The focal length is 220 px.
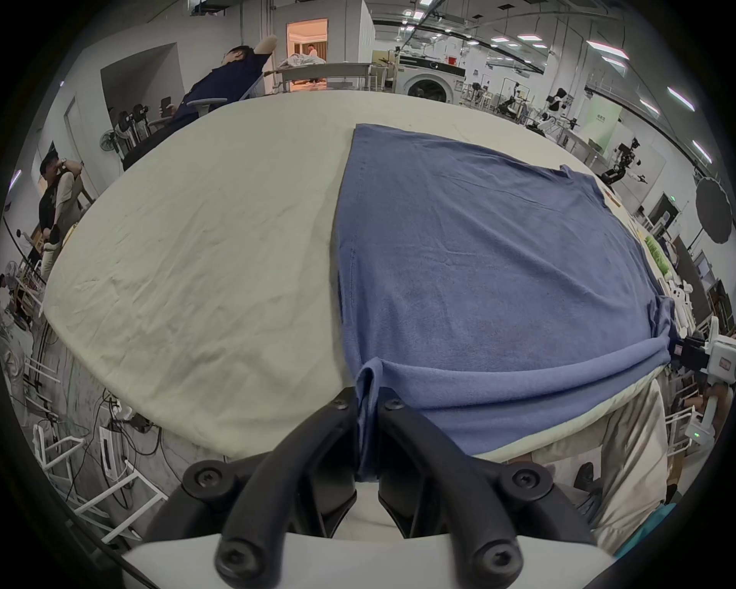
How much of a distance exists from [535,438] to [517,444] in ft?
0.07

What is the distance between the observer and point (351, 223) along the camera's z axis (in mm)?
189

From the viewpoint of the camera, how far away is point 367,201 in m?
0.20

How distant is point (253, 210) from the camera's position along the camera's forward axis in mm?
184

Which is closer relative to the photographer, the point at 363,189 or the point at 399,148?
the point at 363,189

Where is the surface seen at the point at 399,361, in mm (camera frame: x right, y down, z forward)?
(23, 48, 151)

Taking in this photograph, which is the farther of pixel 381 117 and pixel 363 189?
pixel 381 117

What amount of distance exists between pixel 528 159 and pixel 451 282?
17.90 inches

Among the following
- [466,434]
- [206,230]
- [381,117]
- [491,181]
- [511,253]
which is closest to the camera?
[466,434]

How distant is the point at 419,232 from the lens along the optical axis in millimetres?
198

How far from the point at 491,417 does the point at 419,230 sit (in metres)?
0.18

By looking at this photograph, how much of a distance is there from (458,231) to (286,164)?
0.22m

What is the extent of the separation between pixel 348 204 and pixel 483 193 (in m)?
0.17

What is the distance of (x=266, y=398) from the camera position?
124 millimetres

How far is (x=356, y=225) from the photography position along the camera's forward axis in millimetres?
189

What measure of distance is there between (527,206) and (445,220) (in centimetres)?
14.9

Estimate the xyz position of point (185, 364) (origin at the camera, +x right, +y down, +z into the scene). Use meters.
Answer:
(-0.137, 0.052, 0.120)

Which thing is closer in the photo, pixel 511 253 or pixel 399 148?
pixel 511 253

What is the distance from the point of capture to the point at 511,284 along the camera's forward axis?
18.8cm

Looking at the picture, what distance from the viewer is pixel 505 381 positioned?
14.3cm

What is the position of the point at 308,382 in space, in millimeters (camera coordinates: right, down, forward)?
(-39, 57, 131)

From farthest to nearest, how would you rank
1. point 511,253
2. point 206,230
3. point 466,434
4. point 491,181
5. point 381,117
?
point 381,117
point 491,181
point 511,253
point 206,230
point 466,434

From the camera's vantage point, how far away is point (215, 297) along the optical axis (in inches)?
5.57
